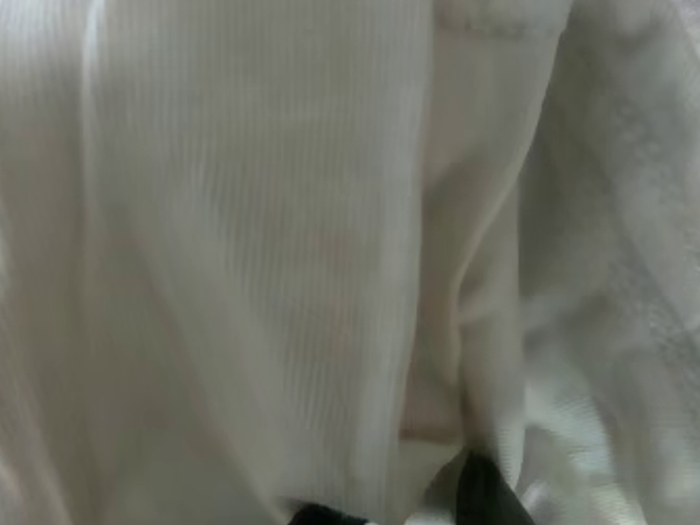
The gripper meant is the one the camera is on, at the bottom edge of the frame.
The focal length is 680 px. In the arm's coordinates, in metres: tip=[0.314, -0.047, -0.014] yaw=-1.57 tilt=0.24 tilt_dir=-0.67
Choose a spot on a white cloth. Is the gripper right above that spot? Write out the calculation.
White cloth: at (230, 232)
Going straight down, the gripper lands at: (408, 515)
Error right in the picture ≈ -0.022 m
Error up in the picture ≈ 0.041 m
Picture right, in the arm's axes = (cos(yaw), sin(yaw)) = (cos(-1.57), sin(-1.57)) = (0.001, -1.000)
Picture up, in the arm's axes = (-sin(yaw), cos(yaw)) = (1.000, 0.001)
Move = error right · picture right + error up · picture up = -0.022 · (0.001, -1.000) + 0.041 · (1.000, 0.001) = (0.041, 0.022) m
New position = tip + move = (0.314, -0.047) + (0.041, 0.022) = (0.355, -0.025) m
Distance to move = √(0.041² + 0.022²) = 0.047 m
Lined up (within 0.02 m)? 0.047 ≥ 0.02, so no
